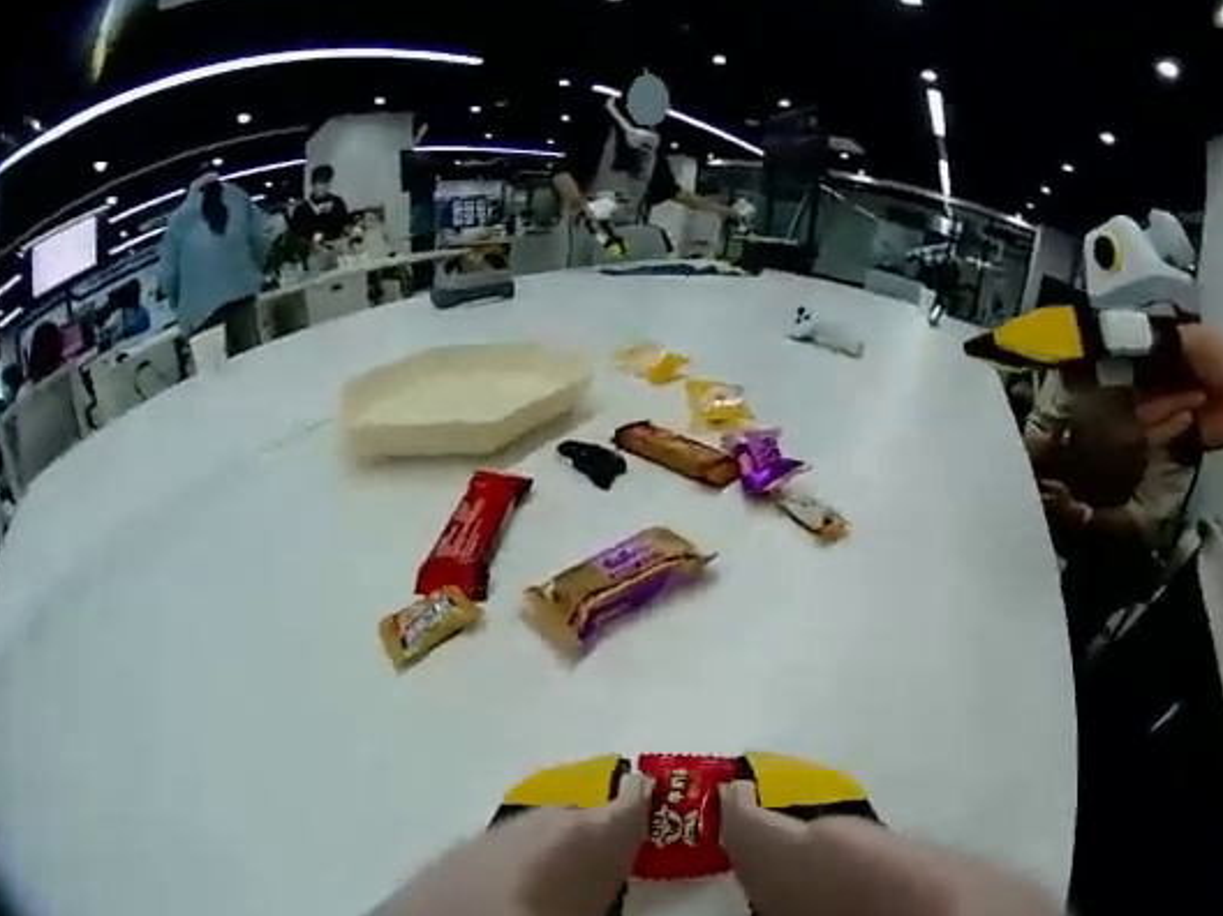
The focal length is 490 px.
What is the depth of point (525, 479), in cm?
27.3
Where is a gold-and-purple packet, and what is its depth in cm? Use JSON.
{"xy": [618, 581], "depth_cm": 19.7}
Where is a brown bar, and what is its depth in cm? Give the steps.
Location: (676, 452)
Opposite edges: (615, 430), (739, 476)
Span in the image = √((739 − 615)² + (476 − 430)²) = 132 px
Actual span ≈ 9.0 cm
Depth = focal length × actual span ÷ span in the image = 490 × 9.0 ÷ 132 = 33.4 cm
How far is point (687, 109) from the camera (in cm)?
384.6
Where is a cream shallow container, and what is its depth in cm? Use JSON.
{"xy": [463, 396], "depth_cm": 38.9}
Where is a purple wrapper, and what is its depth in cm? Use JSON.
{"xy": [764, 459], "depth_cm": 29.3}
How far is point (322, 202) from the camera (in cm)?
245.3
